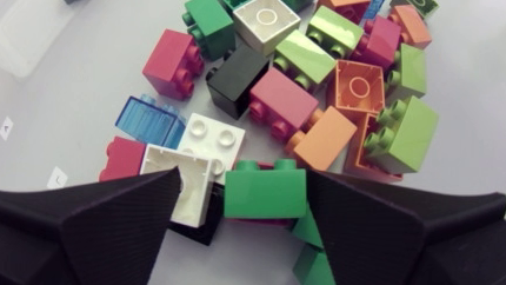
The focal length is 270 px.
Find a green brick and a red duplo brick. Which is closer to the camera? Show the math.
Green brick: pixel (265, 193), depth ≈ 9.7 cm
Red duplo brick: pixel (173, 67), depth ≈ 14.3 cm
Comparison: 9.7 < 14.3
Closer: green brick
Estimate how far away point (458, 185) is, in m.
0.141
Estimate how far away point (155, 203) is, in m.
0.082
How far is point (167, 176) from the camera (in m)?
0.093
